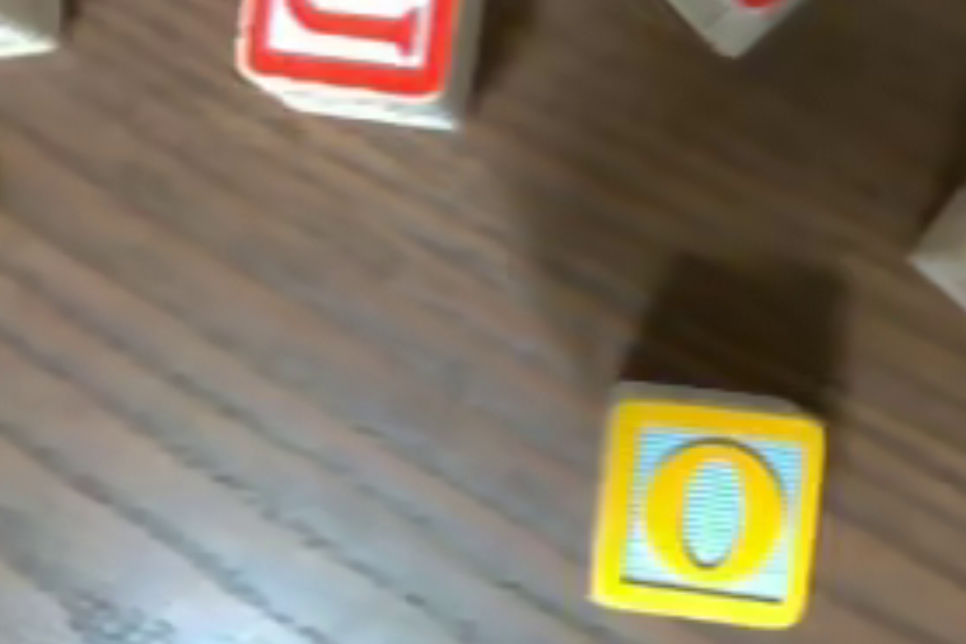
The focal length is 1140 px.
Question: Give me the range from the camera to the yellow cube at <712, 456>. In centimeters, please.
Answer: approx. 15.8 centimeters

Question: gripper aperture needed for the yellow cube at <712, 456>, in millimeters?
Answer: approx. 30 millimeters

